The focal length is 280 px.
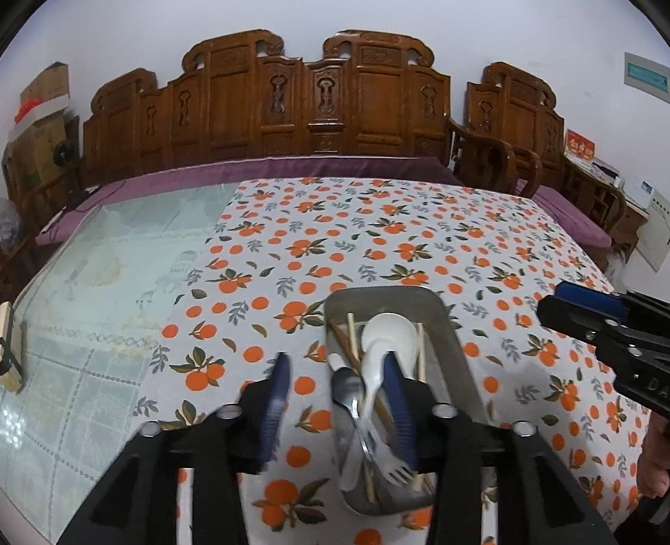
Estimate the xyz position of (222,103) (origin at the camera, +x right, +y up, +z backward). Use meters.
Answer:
(-0.539, 0.822, -1.065)

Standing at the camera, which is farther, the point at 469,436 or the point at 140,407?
the point at 140,407

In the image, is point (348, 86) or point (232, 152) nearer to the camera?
point (348, 86)

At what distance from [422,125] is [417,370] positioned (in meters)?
1.24

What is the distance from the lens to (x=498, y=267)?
40.2 centimetres

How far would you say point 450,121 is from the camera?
107.0 centimetres

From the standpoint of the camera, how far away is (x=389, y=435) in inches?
8.20

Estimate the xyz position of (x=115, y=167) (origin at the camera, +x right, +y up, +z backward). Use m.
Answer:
(-1.265, 0.638, -1.131)

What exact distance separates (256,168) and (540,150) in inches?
59.69

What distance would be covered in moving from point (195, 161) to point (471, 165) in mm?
1258

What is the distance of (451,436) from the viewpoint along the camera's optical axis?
6.2 cm

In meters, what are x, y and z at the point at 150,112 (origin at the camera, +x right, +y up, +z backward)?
(-0.975, 0.867, -1.032)

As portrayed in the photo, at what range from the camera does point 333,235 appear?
450 millimetres

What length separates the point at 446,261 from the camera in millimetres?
407

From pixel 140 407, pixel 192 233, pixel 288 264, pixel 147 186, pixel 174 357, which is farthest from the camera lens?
pixel 147 186

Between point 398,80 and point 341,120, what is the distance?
0.35 m

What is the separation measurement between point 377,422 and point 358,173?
0.94m

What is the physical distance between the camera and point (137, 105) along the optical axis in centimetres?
99.8

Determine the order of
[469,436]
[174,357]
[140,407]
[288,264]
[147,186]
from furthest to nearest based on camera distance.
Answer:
[147,186] > [288,264] > [174,357] > [140,407] > [469,436]

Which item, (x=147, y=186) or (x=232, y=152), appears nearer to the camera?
(x=147, y=186)

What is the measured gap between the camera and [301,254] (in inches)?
16.14

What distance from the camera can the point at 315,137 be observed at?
1.16m

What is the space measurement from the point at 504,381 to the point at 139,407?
398 mm
